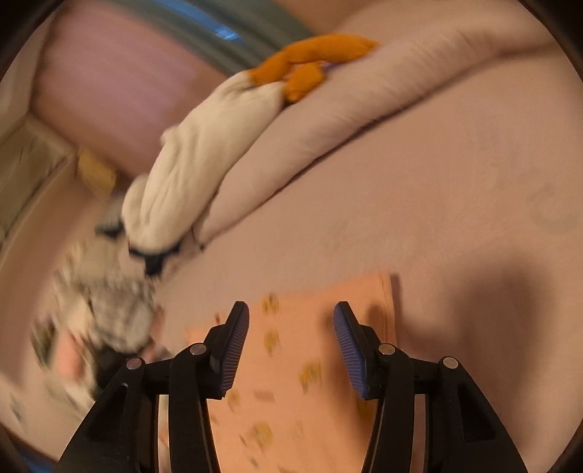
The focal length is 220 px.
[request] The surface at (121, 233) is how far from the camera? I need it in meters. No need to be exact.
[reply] 1.10
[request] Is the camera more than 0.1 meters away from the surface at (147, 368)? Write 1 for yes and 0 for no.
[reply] 0
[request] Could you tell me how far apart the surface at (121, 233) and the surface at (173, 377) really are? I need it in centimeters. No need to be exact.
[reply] 145
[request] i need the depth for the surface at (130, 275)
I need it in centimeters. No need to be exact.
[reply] 89
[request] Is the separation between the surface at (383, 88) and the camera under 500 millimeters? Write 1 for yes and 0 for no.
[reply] 1
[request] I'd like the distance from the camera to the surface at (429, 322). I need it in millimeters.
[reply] 129
